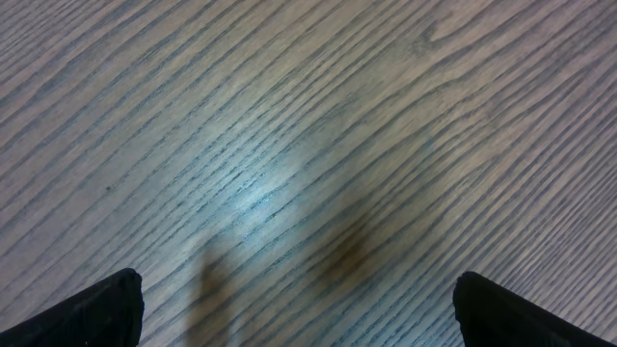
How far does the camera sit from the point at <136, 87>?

Its depth is about 0.159 meters.

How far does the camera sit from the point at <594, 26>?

Its depth is about 0.165 meters.

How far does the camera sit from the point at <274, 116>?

Its depth is about 0.158 meters.

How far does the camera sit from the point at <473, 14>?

Its depth is about 0.166 meters.

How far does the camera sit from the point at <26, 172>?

Its depth is about 0.153 meters.

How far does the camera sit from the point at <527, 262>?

Its depth is about 0.148 meters.

